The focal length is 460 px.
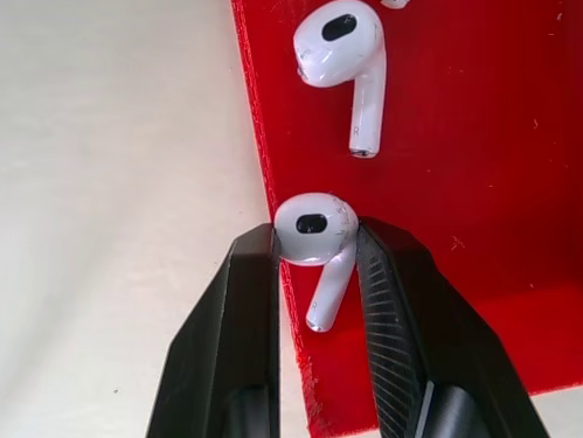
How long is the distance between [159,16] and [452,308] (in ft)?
0.335

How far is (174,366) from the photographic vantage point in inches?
2.55

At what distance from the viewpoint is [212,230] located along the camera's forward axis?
134mm

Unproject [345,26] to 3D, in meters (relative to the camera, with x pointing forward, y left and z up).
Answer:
(0.095, -0.011, 0.041)

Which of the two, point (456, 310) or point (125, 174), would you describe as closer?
point (456, 310)

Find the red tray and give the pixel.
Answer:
(486, 151)

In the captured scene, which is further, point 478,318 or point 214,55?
point 214,55

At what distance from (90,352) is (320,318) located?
7.5 cm

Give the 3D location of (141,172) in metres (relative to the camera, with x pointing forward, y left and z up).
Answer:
(0.128, 0.042, 0.013)

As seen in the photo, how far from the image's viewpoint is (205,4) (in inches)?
4.60

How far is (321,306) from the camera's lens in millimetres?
117

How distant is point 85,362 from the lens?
0.470 feet

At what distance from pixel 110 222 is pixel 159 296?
0.086 feet

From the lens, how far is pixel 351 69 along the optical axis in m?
0.101

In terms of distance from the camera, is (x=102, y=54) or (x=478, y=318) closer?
(x=478, y=318)

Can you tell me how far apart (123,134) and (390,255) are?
0.085m

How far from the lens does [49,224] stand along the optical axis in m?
0.131

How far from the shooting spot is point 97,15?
0.389 ft
